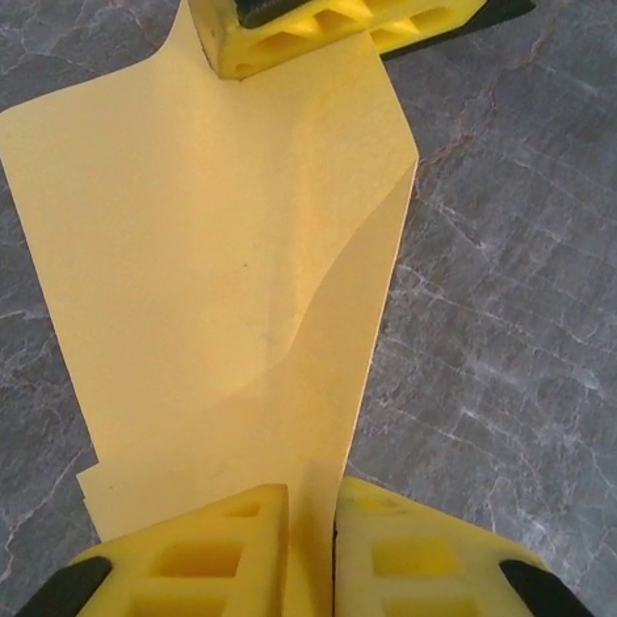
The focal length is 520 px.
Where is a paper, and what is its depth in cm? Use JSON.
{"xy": [210, 219], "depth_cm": 14.6}
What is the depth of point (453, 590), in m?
0.057
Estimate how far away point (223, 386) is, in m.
0.131
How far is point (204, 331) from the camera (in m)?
0.135
